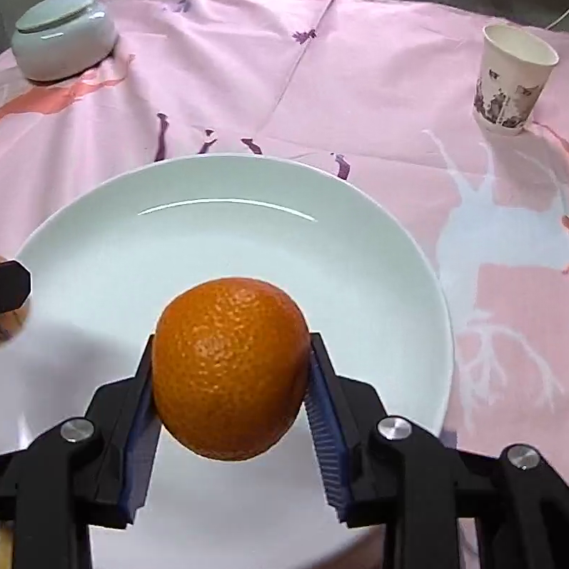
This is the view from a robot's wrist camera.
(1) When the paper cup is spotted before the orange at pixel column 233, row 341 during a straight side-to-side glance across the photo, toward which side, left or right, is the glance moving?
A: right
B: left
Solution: B
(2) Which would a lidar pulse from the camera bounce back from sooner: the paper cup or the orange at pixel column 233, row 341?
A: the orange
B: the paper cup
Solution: A
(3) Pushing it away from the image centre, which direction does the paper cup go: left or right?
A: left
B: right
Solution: B
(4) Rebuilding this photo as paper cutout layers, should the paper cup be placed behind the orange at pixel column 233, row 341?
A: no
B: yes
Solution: B
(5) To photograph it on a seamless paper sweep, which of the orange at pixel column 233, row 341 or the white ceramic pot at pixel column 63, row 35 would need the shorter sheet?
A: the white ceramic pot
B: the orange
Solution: B
